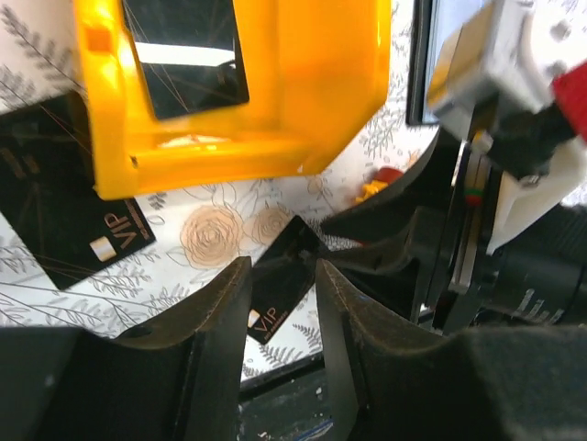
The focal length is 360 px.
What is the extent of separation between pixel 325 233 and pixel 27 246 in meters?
0.18

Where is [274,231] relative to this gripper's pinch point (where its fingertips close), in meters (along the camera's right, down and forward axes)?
(-0.006, -0.012, 0.095)

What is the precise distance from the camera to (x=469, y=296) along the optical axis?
0.15 metres

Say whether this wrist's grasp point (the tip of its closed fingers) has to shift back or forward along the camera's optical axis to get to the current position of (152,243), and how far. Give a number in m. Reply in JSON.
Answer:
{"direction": "forward", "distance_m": 0.052}

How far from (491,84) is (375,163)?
0.594 feet

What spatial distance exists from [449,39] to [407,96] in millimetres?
159

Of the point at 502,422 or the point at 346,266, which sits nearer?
the point at 502,422

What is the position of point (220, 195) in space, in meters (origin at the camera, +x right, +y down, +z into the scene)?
(-0.040, -0.017, 0.217)

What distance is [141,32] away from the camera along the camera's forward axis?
0.17 m

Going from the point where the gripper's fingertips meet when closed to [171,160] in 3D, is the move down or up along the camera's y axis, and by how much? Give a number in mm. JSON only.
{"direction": "up", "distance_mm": 45}

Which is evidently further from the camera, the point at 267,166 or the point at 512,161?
the point at 267,166

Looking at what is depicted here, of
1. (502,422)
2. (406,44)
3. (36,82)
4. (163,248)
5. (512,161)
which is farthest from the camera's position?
(406,44)

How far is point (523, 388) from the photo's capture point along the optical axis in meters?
0.03

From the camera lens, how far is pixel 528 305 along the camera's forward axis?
0.511ft

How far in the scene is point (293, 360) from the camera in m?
0.28

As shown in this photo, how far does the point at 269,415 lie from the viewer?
29.0cm

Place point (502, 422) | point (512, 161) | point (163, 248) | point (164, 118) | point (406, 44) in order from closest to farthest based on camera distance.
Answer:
point (502, 422) → point (512, 161) → point (164, 118) → point (163, 248) → point (406, 44)

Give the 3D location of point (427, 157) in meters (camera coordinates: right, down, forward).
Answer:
(0.070, -0.032, 0.176)

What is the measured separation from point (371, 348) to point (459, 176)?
0.373 ft

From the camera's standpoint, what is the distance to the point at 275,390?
0.942 feet

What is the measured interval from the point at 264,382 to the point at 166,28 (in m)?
0.25

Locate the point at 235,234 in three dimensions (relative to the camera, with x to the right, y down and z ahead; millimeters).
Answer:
(-33, 7, 228)

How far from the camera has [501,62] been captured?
9.6cm

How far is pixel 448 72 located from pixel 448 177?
72 millimetres

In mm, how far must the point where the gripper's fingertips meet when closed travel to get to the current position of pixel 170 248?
88

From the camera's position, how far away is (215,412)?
0.254 ft
